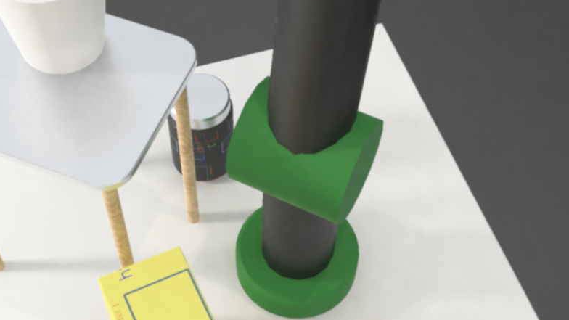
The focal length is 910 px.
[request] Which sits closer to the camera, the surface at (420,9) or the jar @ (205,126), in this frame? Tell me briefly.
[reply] That would be the jar @ (205,126).
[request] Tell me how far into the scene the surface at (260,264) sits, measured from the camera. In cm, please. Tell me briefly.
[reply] The depth is 83.9 centimetres.
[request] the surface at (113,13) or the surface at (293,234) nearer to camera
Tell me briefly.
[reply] The surface at (293,234) sits closer.
